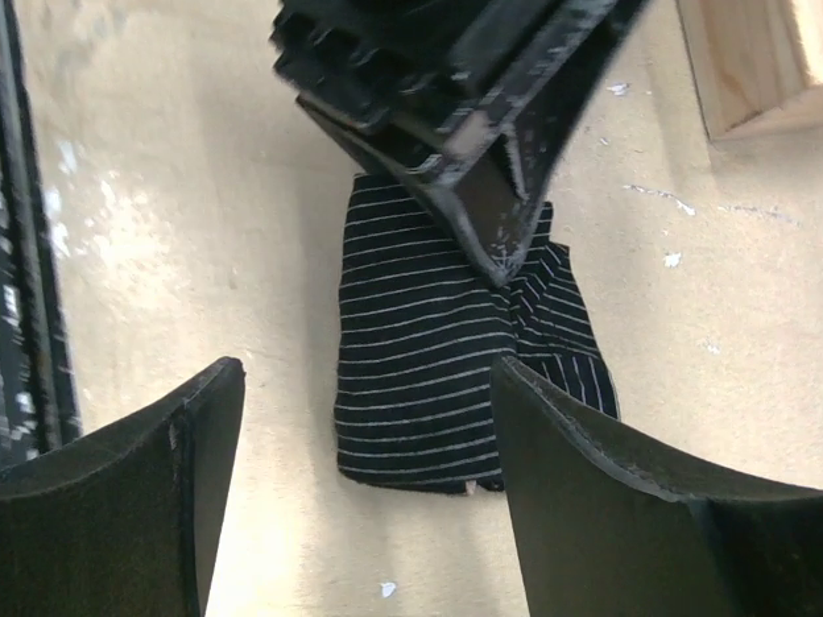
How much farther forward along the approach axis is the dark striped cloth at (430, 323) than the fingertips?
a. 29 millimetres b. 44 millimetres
a
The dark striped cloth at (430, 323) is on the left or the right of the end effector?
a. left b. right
b
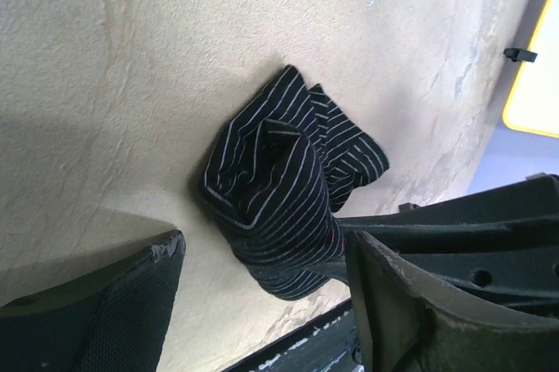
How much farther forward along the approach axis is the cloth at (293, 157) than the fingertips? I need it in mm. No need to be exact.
19 millimetres.
